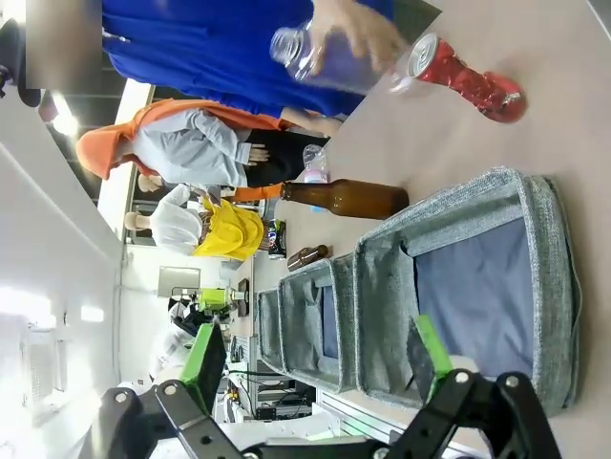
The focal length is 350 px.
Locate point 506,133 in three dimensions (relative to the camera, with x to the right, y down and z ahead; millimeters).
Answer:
(220, -114, 327)

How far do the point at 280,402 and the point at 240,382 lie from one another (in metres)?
0.344

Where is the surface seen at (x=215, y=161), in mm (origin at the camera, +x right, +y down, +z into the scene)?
(-383, -315, 1395)

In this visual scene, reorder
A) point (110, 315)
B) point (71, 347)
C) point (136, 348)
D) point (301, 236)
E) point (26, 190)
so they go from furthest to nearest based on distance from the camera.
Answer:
1. point (136, 348)
2. point (110, 315)
3. point (71, 347)
4. point (26, 190)
5. point (301, 236)

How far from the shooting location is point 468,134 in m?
0.386

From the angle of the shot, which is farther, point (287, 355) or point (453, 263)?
point (287, 355)

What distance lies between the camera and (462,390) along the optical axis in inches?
3.60

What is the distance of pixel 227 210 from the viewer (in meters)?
2.711

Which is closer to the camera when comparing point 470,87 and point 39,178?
point 470,87

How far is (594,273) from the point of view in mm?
223

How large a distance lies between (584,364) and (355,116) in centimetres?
61.6

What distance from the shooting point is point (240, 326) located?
2.620 meters

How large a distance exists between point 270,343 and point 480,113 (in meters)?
0.884

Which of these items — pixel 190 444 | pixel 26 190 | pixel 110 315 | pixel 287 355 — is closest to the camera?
pixel 190 444

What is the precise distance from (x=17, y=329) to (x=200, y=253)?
1636 millimetres

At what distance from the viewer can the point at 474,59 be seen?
0.368 m

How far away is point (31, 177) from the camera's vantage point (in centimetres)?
212.5

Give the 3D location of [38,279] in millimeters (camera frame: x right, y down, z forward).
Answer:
(-2283, 368, 2307)

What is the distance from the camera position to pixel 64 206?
287.8 cm

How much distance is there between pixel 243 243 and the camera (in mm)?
2683

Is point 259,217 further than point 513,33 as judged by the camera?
Yes

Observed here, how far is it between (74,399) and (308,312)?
3.470 m

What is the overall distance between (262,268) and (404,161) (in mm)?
2044
